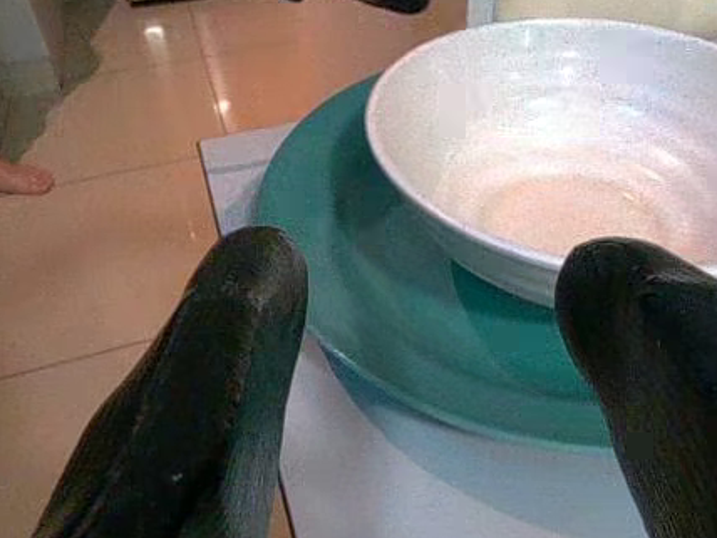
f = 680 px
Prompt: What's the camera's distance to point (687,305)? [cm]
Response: About 7.3 cm

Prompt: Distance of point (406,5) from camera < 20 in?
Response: Yes

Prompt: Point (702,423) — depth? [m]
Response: About 0.065 m

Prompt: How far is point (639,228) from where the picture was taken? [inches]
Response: About 10.1 in

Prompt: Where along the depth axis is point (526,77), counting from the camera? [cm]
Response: About 28.6 cm

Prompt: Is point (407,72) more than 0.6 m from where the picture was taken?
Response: No

